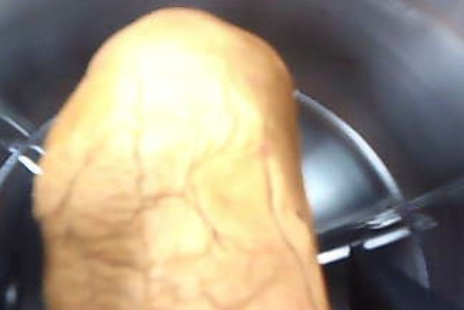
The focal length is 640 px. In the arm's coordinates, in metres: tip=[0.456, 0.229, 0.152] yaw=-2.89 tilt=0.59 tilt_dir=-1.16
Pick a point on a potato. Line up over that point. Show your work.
Potato: pixel (186, 299)
Where the gripper would land: (188, 269)
Error right in the picture ≈ 0.002 m
Error up in the picture ≈ -0.004 m
Picture right, in the arm's axes = (cos(yaw), sin(yaw)) = (cos(-2.89), sin(-2.89)) = (-0.969, -0.249)
Picture up, in the arm's axes = (-sin(yaw), cos(yaw)) = (0.249, -0.969)
Move = error right × picture right + error up × picture up = 0.002 × (-0.969, -0.249) + (-0.004) × (0.249, -0.969) = (-0.003, 0.003) m
New position = tip + move = (0.456, 0.229) + (-0.003, 0.003) = (0.453, 0.232) m
Length of the move = √((-0.003)² + 0.003²) = 0.004 m
Already lined up (within 0.02 m)? 0.004 < 0.02, so yes
